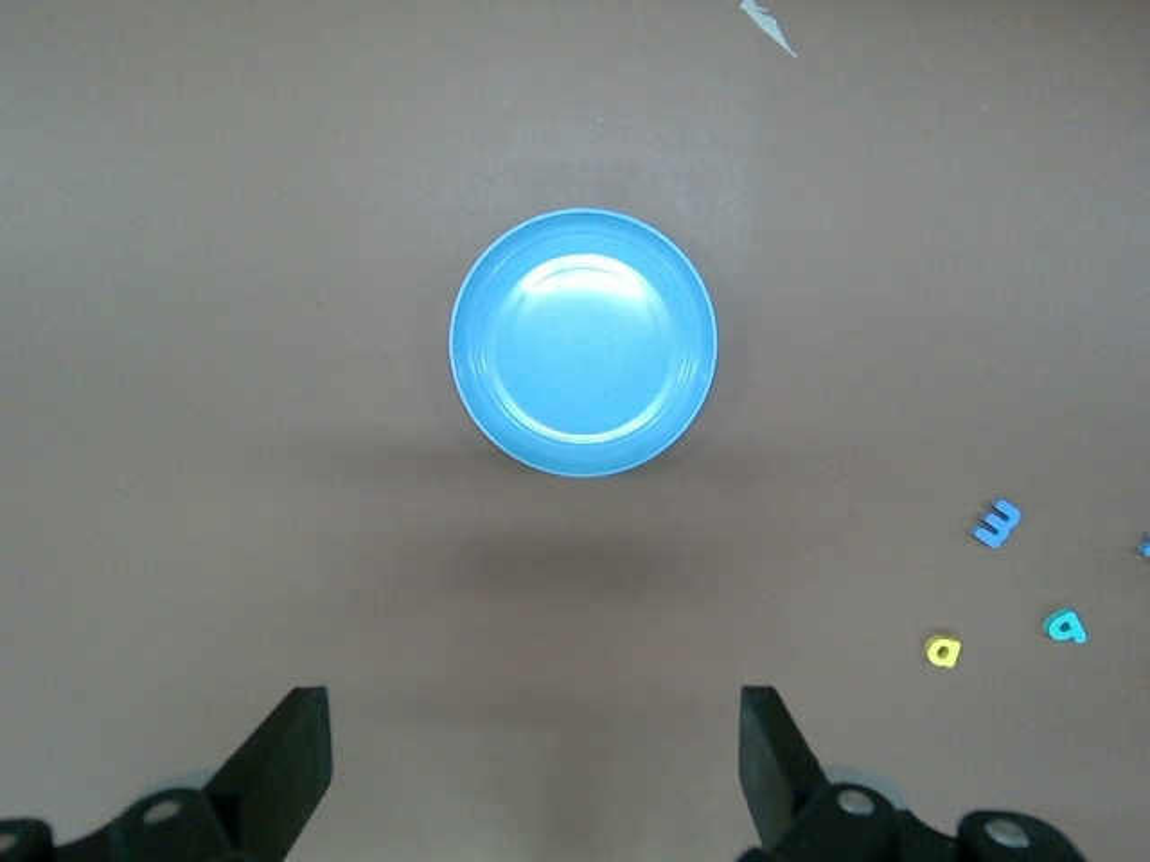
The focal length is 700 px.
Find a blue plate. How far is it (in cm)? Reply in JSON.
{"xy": [584, 340], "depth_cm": 53.0}
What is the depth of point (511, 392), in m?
0.535
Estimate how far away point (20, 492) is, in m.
0.558
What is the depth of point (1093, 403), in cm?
54.6
